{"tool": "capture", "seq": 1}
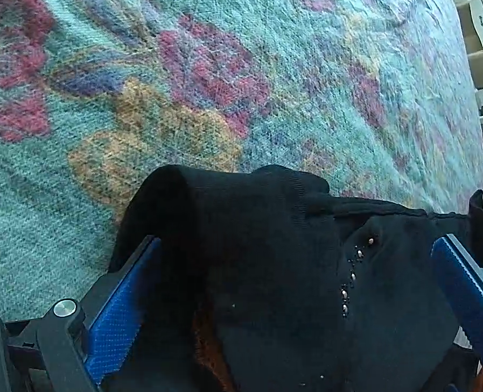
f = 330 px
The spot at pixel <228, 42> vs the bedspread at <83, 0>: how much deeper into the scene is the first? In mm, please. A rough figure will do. 56
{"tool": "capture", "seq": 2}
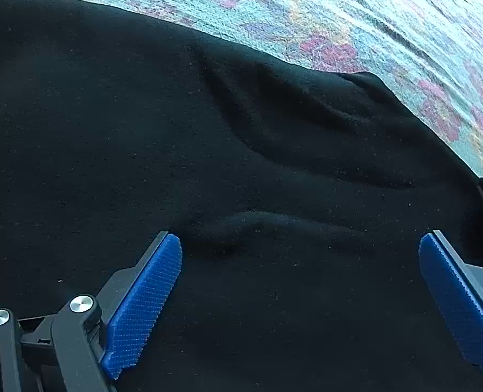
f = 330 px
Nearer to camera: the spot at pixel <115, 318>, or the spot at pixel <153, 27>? spot at pixel <115, 318>
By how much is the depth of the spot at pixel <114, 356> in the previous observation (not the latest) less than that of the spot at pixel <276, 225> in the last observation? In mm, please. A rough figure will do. 70
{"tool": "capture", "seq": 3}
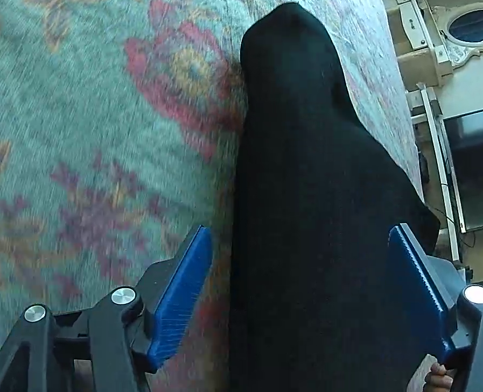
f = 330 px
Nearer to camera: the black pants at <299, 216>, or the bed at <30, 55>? bed
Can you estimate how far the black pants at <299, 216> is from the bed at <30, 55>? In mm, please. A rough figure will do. 116
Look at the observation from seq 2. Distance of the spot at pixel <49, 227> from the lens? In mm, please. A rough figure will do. 111
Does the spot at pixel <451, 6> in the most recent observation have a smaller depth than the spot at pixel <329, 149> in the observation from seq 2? no
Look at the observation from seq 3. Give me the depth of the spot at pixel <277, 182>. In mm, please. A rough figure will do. 136
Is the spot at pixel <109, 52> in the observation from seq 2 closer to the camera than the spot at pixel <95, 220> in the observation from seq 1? no
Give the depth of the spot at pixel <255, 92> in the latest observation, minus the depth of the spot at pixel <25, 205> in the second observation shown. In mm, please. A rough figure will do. 42
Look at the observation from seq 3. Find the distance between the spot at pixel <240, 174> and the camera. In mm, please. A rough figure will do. 144
